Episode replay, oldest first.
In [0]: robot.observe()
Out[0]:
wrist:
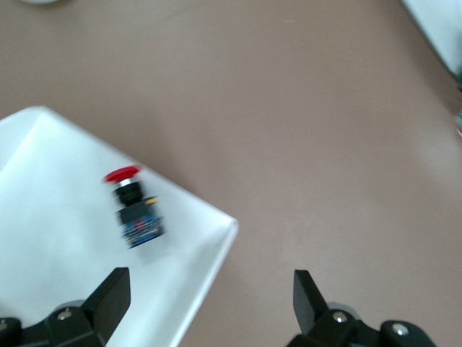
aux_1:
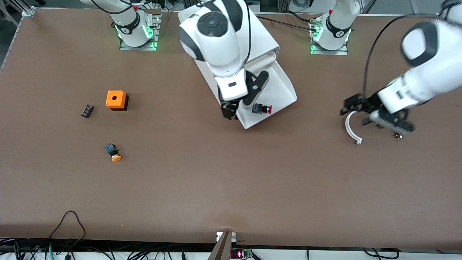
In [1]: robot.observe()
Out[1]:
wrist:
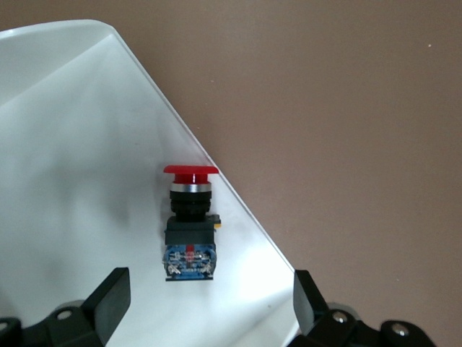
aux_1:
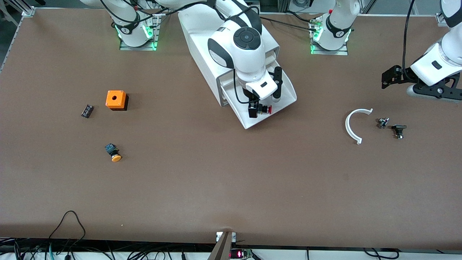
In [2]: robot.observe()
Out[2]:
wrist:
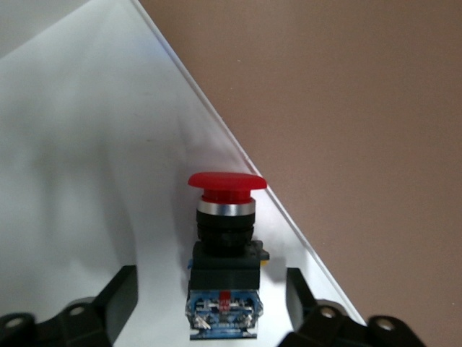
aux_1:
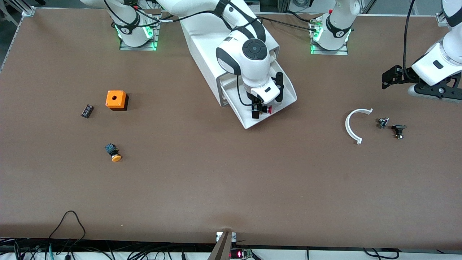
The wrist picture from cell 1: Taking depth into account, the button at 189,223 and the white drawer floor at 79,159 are 104 mm apart.
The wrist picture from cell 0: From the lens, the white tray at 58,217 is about 311 mm away.
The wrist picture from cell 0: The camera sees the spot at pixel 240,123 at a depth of 464 mm.
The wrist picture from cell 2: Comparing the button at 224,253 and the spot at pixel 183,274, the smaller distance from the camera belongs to the button at 224,253.
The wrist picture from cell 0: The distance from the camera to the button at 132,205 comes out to 283 mm.
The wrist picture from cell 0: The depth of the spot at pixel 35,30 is 479 mm.
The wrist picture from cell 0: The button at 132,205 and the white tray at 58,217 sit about 100 mm from each other.
